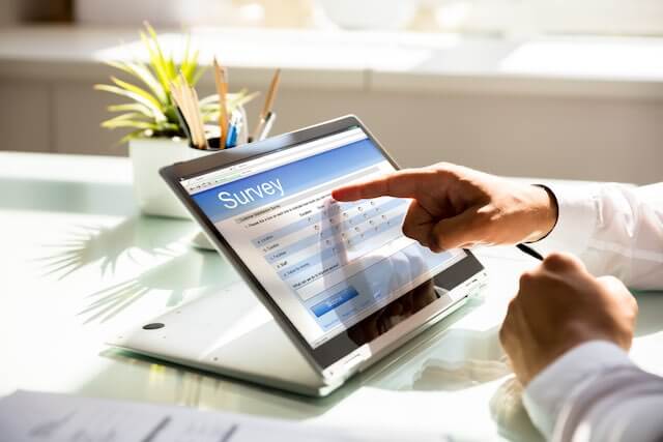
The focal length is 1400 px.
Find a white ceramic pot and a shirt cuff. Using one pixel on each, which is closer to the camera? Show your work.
White ceramic pot: pixel (150, 177), depth ≈ 160.6 cm
Shirt cuff: pixel (568, 380), depth ≈ 107.8 cm
Comparison: 107.8 < 160.6
Answer: shirt cuff
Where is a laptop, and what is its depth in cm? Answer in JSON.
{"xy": [303, 265], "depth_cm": 120.3}
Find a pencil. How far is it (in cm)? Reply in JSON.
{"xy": [267, 104], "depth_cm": 158.4}
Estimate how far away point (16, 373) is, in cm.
116.9
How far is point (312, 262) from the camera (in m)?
1.212
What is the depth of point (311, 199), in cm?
126.0
